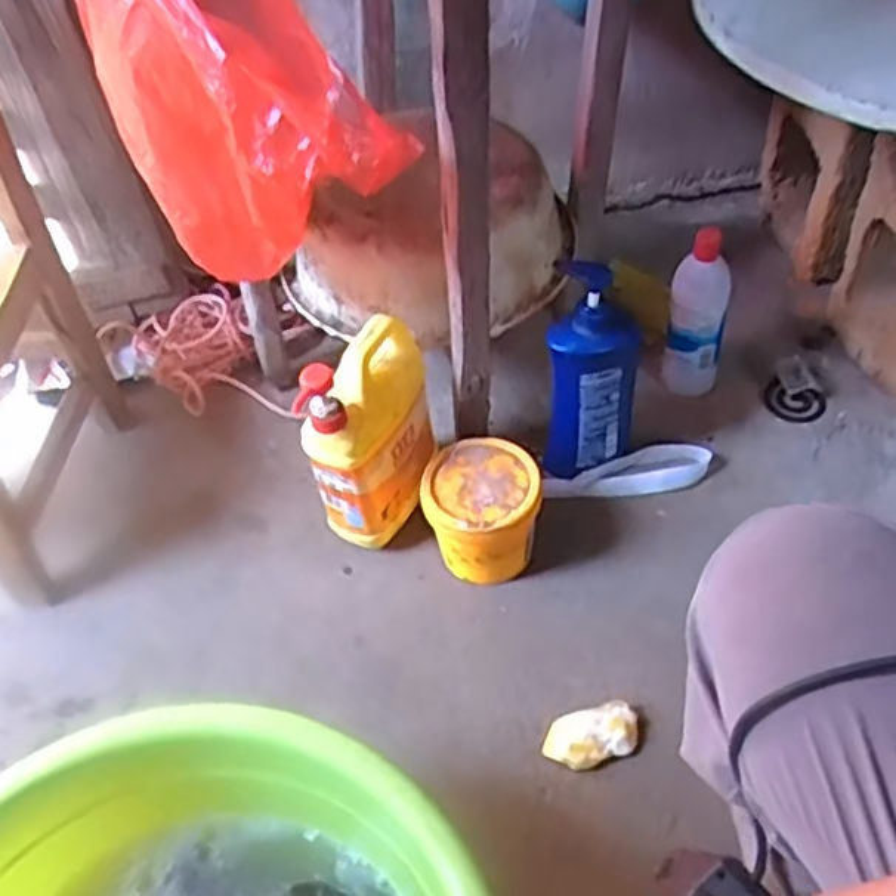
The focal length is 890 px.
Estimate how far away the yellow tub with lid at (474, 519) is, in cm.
87.9
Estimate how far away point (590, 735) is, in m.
0.763
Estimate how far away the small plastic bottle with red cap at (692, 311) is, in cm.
94.9
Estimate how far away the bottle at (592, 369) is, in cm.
87.7
